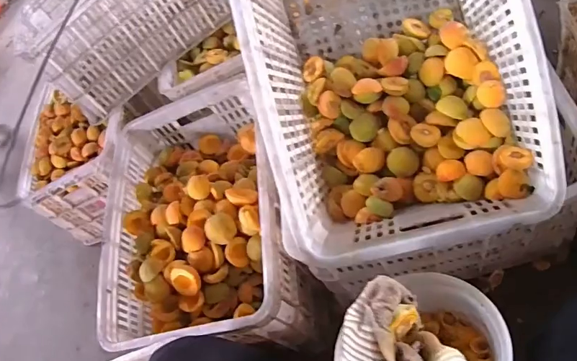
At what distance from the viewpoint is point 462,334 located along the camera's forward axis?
686 millimetres

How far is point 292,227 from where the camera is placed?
559mm

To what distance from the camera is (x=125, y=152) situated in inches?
36.96

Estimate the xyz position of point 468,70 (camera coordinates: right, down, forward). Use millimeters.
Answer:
(279, -180, 646)

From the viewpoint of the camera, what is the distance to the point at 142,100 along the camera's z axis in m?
1.201

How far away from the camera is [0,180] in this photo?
1.728 m

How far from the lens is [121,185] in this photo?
90.6cm

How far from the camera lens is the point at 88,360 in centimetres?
100.8

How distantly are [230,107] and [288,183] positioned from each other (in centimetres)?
44.8

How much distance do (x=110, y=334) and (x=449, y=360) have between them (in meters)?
0.594

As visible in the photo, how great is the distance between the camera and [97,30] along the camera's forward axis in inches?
33.74

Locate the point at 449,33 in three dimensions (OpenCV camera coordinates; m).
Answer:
(0.260, -0.249, 0.673)

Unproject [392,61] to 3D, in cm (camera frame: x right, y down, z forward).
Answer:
(16.7, -19.8, 69.4)

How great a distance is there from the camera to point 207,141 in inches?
39.18

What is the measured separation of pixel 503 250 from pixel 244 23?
1.826ft
